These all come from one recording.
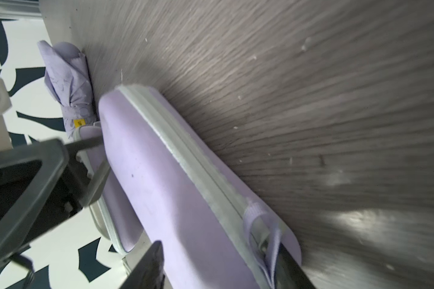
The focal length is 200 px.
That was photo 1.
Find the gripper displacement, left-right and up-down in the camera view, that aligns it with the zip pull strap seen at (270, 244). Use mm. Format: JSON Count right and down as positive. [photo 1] {"right_mm": 19, "down_mm": -11}
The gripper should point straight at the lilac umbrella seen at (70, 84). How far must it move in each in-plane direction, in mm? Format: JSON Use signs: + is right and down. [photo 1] {"right_mm": -242, "down_mm": -14}
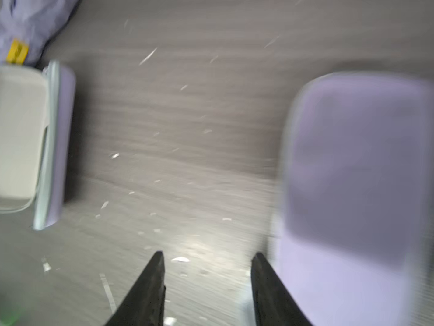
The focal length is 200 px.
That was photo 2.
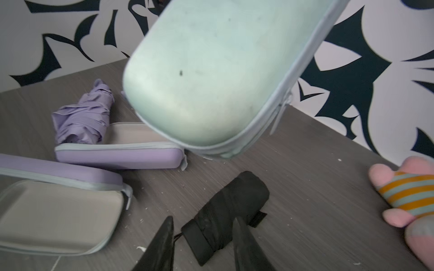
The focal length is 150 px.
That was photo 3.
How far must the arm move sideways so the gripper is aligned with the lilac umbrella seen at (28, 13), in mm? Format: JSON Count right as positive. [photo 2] {"right_mm": -228}
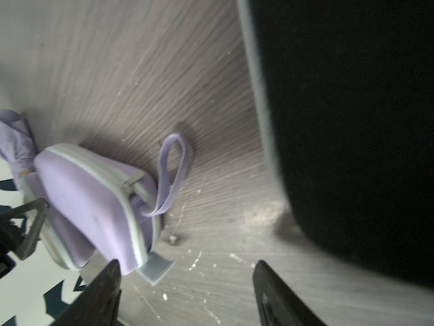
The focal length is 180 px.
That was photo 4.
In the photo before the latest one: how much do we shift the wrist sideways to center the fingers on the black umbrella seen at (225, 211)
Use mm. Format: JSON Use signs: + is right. {"right_mm": 24}
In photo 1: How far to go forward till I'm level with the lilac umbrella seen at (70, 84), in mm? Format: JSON {"value_mm": 250}
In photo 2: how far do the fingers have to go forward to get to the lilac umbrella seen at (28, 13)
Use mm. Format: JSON {"value_mm": 221}
